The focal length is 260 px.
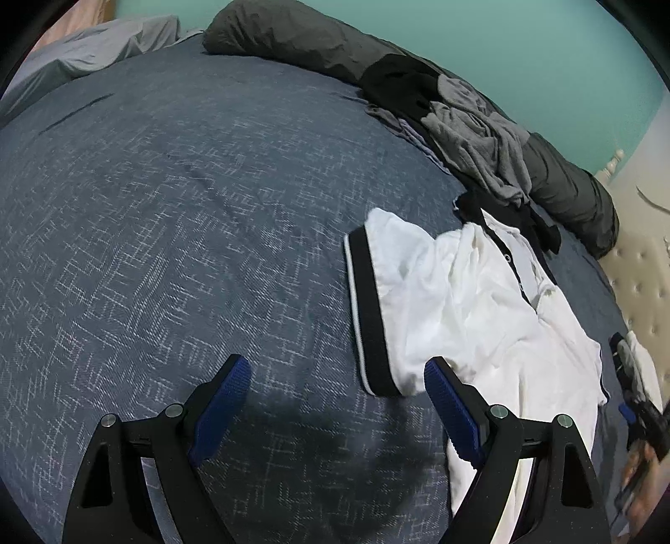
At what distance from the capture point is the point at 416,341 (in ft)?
0.485

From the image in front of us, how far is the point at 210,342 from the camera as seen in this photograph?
0.387 feet

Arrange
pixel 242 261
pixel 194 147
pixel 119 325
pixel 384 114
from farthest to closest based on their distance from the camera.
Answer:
pixel 384 114, pixel 194 147, pixel 242 261, pixel 119 325

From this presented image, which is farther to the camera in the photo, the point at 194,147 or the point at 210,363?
the point at 194,147

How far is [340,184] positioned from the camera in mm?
242

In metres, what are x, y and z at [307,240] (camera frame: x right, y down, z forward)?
(-0.021, -0.030, 0.182)

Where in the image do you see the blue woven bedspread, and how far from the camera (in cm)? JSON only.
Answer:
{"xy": [168, 250], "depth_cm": 13.3}

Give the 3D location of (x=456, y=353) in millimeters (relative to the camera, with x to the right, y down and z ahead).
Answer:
(80, 47, 154)

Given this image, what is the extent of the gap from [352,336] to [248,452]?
0.295 ft

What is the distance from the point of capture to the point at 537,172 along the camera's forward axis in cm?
60.8

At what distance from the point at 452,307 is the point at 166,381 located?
7.60 inches

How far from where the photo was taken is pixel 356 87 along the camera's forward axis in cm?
54.2

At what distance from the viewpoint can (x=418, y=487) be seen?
0.370 ft

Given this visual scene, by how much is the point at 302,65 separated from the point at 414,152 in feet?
1.436

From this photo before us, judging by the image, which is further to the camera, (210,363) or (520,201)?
(520,201)

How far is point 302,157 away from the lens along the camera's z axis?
0.248m

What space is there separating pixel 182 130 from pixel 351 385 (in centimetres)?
29.7

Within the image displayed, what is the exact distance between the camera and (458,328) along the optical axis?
16.9cm
